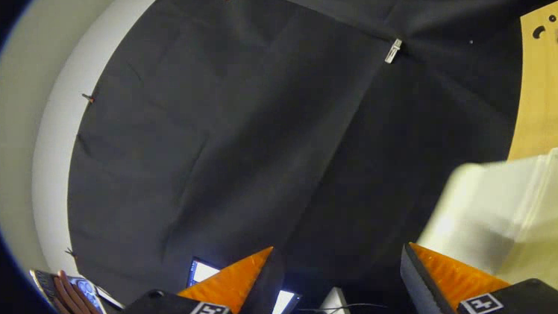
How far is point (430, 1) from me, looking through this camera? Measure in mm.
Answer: About 531 mm
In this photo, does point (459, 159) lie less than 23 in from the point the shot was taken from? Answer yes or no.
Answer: No
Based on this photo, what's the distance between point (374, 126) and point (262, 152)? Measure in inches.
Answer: About 15.7 in
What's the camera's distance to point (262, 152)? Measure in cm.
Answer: About 81.8 cm
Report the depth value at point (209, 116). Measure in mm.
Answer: About 842 mm
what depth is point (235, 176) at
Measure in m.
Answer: About 0.821 m
